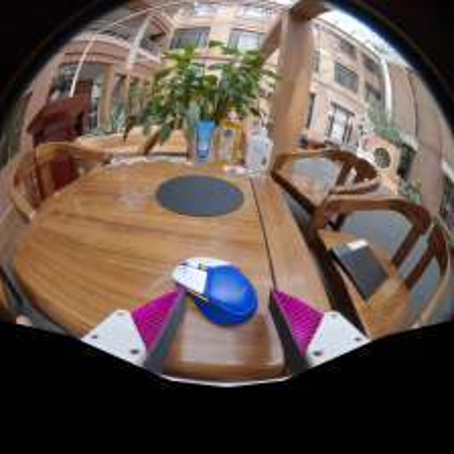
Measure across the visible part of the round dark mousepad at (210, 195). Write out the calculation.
Real size ≈ 20.4 cm
Edges: (157, 195), (242, 195)
Size in pixels = 242 - 157 = 85 px
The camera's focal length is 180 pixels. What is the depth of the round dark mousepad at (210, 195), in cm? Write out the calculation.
Distance = focal length × real size / size in pixels = 180 × 20.4 / 85 = 43.2 cm
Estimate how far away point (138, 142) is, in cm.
191.9
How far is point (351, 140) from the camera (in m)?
4.630
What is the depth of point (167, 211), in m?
0.337
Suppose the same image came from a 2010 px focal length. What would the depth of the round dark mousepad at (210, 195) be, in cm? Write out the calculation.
Distance = focal length × real size / size in pixels = 2010 × 20.4 / 85 = 482.4 cm
